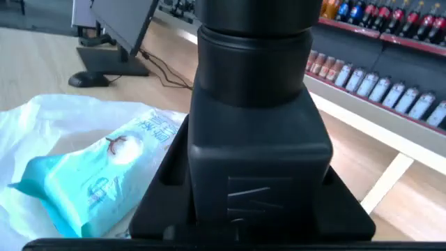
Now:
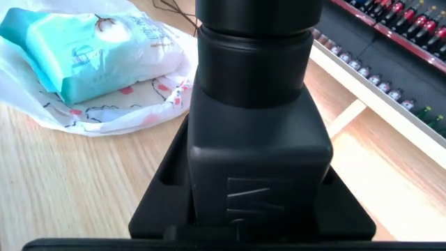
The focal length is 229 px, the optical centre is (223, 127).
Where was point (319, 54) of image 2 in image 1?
[338, 107]
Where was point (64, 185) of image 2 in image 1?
out of view
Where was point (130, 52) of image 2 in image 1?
[145, 165]
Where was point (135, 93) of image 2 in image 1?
hidden
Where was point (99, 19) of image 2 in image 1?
[110, 142]
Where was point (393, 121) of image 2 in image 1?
out of view
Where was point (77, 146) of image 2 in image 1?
out of view
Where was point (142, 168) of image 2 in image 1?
out of view
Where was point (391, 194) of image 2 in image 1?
out of view
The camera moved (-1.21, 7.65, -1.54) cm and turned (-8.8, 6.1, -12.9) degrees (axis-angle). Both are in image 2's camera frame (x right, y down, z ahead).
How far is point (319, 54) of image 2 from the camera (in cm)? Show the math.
Match in image 1: (338, 107)
Lens distortion: small
Without the rotation = (338, 107) rotated by (8.8, -6.1, 12.9) degrees = (316, 96)
Disparity in y = 96 - 54 = 42 px
Pixels from centre = 96 - 127 = -31 px
Depth = (focal length * move down - pixels from centre * move ahead) / disparity = (229 * 7.65 - (-31) * (-1.54)) / 42 = (1751.85 - 47.74) / 42 = 1704.11 / 42 = 40.6 cm
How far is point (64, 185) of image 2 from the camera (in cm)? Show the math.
Match in image 1: out of view, so can't triangulate
Depth ~ 20.8 cm
